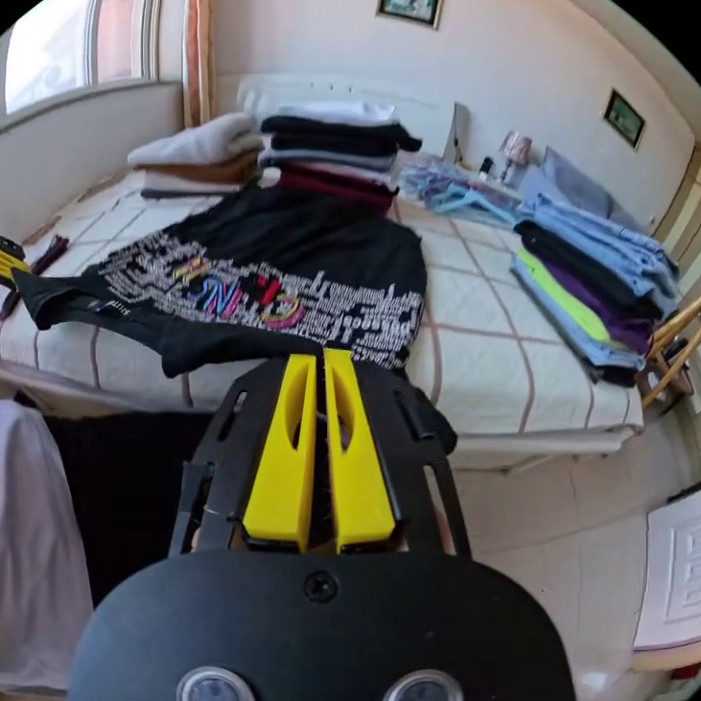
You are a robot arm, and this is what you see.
The distance from the camera to the spot at pixel (139, 259) is 37.6cm.
The depth at the spot at pixel (499, 303) is 50.1cm.
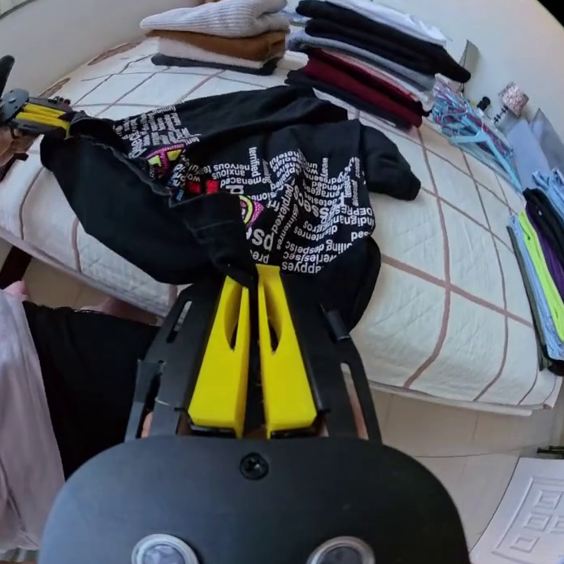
The distance from the camera to the spot at pixel (428, 237) is 31.3cm.
The depth at the spot at pixel (136, 117) is 28.6cm.
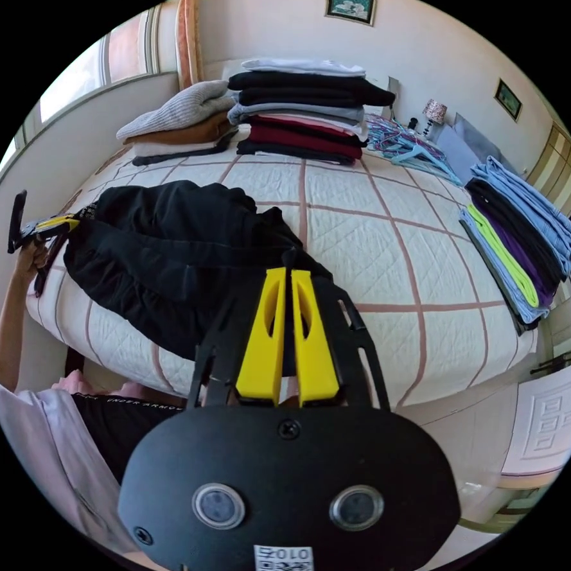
The distance from the camera to the spot at pixel (372, 167) is 42.4cm.
The depth at the spot at pixel (150, 395) is 23.1cm.
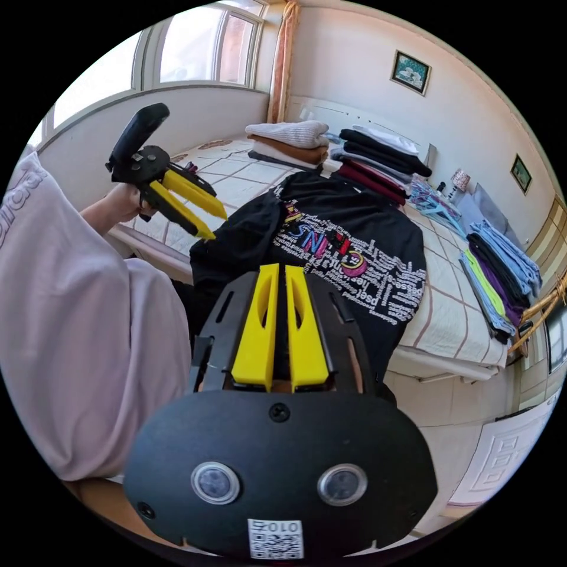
The distance from the camera to the spot at pixel (163, 352) is 17.1cm.
The depth at the spot at pixel (233, 201) is 41.2cm.
